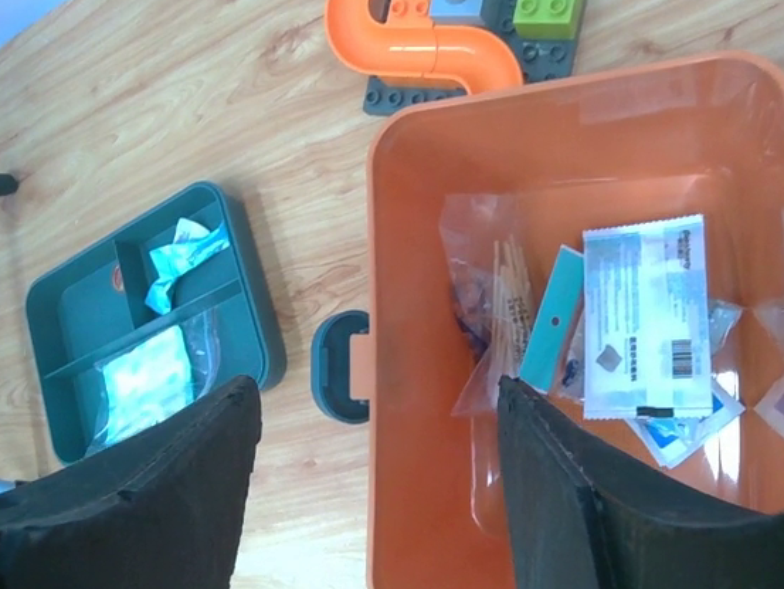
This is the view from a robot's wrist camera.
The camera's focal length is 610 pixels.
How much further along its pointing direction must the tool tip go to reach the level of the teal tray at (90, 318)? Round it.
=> About 0.23 m.
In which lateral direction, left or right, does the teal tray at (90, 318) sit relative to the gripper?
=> Left.
